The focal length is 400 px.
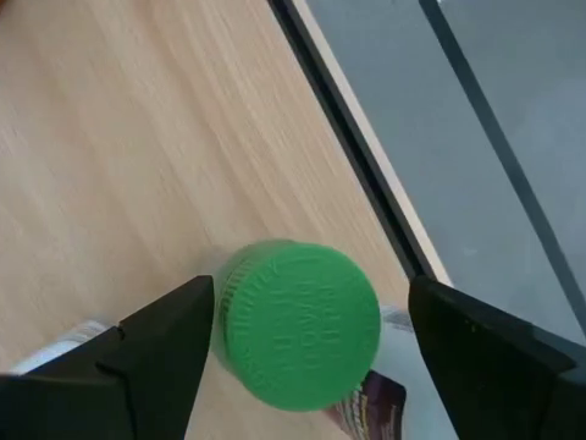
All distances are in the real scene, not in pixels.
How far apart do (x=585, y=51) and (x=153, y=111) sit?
175.2cm

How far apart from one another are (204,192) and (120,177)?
0.039m

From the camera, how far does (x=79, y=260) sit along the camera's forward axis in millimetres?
174

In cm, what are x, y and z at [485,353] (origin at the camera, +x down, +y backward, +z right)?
(2.5, -7.5, 3.6)

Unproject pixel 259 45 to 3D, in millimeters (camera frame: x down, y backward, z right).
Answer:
(-93, -212, -18)

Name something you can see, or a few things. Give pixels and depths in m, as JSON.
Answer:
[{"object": "green-capped round plastic medicine bottle", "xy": [302, 320], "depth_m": 0.098}]

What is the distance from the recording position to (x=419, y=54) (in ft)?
4.186

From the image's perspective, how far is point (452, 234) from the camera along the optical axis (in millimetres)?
1227

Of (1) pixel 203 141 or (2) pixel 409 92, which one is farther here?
(2) pixel 409 92

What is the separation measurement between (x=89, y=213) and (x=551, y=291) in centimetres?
149.2

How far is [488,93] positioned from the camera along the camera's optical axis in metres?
1.293

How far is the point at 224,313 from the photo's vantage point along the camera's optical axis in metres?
0.100

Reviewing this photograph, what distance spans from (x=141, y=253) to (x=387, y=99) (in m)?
1.162

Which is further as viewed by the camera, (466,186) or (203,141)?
(466,186)

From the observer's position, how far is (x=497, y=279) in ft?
4.115

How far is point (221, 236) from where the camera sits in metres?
0.194

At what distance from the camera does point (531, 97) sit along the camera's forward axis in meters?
1.348
